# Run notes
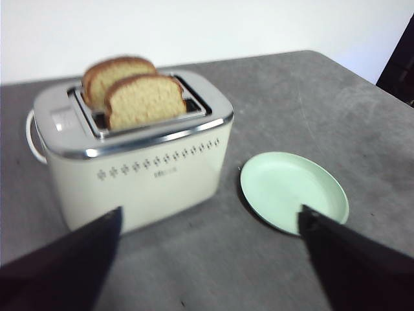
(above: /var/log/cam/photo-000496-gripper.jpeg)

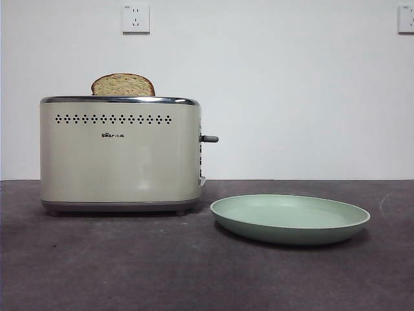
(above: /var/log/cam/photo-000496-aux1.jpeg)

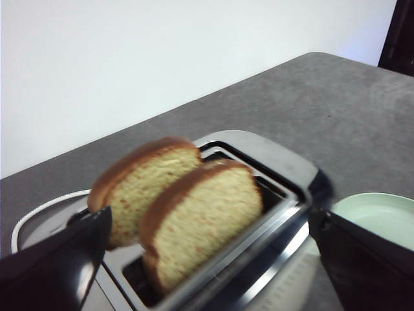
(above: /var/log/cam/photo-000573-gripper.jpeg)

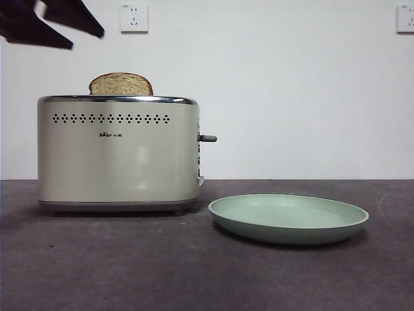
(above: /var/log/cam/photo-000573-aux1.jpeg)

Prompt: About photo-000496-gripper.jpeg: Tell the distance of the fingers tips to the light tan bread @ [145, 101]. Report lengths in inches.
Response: 10

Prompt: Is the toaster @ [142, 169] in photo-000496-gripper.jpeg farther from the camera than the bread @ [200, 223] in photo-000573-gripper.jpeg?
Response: Yes

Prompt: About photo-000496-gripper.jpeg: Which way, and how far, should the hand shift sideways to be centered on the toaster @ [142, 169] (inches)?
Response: left: 3

